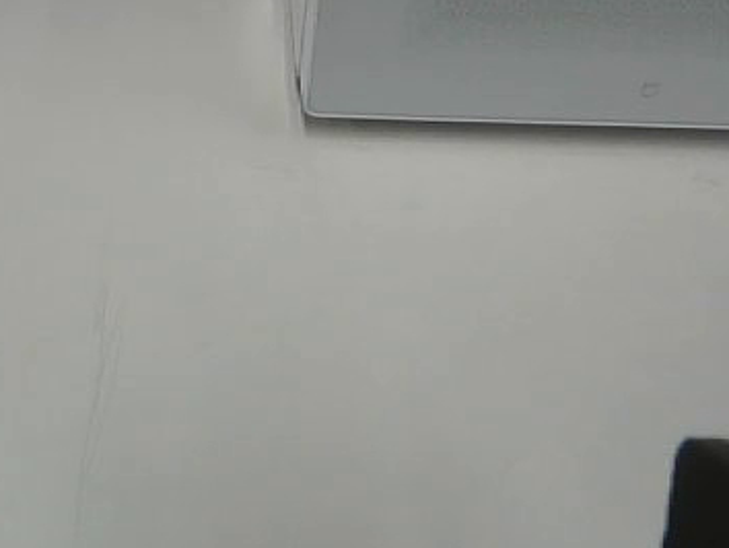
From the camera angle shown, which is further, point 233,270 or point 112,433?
point 233,270

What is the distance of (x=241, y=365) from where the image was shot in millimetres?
434

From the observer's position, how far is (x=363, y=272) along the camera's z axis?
47.9 cm

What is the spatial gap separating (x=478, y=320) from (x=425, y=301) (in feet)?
0.083

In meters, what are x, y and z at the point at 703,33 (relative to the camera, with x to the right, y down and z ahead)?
(0.161, -0.115, 0.512)

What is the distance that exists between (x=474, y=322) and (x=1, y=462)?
21.4cm

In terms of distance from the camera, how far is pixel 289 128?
21.23 inches

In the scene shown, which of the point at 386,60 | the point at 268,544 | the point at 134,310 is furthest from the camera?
the point at 386,60

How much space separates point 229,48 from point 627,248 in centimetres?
24.6

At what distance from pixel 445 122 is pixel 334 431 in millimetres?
205

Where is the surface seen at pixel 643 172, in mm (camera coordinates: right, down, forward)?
(144, -53, 547)

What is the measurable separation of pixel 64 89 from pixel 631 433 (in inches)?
13.19

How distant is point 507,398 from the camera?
442 millimetres

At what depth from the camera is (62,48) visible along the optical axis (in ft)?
1.844

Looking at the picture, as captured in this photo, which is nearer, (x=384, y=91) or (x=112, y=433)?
(x=112, y=433)

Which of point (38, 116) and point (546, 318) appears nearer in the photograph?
point (546, 318)

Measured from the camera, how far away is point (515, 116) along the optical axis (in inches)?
21.27

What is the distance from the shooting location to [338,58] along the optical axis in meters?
0.499

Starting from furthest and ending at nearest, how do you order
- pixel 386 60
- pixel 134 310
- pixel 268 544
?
pixel 386 60, pixel 134 310, pixel 268 544

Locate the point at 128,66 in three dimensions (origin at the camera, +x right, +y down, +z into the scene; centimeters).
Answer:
(-13.2, -11.6, 55.9)

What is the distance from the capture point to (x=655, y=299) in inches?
19.23

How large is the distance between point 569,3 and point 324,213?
0.150m

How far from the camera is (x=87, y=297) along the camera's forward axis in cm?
44.7
